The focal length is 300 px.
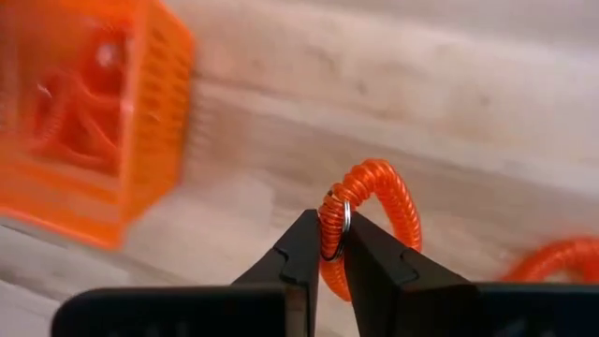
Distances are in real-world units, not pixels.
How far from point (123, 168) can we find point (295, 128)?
85 millimetres

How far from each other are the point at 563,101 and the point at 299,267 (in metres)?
0.149

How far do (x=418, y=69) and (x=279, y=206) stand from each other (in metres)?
0.103

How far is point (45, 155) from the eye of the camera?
18.0 cm

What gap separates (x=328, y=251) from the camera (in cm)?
9.6

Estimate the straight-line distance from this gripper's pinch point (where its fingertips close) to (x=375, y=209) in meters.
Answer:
0.061

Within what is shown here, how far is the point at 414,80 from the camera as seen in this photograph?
0.150 metres

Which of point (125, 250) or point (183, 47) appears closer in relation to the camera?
point (183, 47)

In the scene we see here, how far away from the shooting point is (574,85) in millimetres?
136

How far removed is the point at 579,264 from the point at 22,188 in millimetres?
287

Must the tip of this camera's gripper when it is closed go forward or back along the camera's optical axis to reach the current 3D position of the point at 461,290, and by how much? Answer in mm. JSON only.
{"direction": "back", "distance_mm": 70}

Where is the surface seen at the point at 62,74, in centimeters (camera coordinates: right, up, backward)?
(-14.1, 5.6, -17.6)

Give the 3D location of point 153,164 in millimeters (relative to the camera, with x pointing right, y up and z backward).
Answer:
(-74, 3, -150)

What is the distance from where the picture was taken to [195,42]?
17.0 cm

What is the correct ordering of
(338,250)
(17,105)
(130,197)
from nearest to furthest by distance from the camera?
(338,250) < (130,197) < (17,105)

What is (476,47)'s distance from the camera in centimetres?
14.2

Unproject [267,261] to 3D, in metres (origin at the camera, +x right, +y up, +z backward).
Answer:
(-0.008, -0.021, -0.068)

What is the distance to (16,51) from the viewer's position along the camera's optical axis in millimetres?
187

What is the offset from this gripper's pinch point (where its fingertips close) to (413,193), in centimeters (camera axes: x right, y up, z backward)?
(4.7, 0.6, -4.9)

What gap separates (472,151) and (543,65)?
0.048 meters

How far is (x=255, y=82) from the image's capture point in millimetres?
167

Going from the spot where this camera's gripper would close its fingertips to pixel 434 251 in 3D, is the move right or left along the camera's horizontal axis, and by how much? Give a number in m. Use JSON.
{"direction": "right", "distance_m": 0.059}

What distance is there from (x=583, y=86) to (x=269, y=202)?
161 millimetres

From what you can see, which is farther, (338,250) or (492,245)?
(492,245)

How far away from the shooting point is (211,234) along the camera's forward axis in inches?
7.40

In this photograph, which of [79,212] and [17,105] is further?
[17,105]

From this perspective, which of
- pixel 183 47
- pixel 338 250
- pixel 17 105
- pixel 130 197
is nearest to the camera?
pixel 338 250
